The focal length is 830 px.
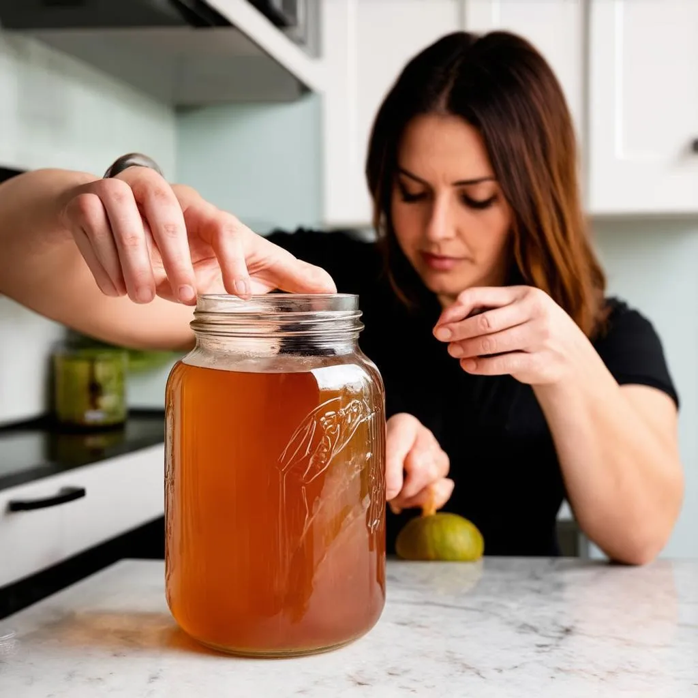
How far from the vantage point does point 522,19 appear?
1969mm

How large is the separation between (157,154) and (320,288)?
1657 mm

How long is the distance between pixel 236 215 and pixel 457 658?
1.85 metres

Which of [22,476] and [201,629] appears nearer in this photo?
[201,629]

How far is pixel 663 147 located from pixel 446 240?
985mm

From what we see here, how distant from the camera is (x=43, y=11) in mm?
1332

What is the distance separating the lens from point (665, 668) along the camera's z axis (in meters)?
0.58

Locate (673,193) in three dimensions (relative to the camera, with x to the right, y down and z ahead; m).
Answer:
(0.76, -0.36, 1.94)

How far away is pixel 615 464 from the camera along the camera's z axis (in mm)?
1050

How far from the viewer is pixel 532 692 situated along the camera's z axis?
0.54 meters

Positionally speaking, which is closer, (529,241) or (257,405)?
(257,405)

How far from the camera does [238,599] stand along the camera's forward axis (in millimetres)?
565

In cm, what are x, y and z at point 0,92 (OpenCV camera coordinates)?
(-61, -45, 147)

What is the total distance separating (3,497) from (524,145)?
0.87 metres

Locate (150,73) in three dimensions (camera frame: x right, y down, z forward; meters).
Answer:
(-0.42, -0.59, 1.78)

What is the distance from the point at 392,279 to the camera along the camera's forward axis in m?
1.38

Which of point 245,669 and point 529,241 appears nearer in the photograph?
point 245,669

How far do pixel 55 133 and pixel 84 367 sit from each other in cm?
47

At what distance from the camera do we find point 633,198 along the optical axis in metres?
1.95

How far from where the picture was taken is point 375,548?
0.61m

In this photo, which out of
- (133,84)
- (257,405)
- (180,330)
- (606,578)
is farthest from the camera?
(133,84)

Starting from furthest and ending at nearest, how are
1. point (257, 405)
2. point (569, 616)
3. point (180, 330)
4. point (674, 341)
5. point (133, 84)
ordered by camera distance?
point (674, 341) > point (133, 84) > point (180, 330) > point (569, 616) > point (257, 405)

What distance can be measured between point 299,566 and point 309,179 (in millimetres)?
1781
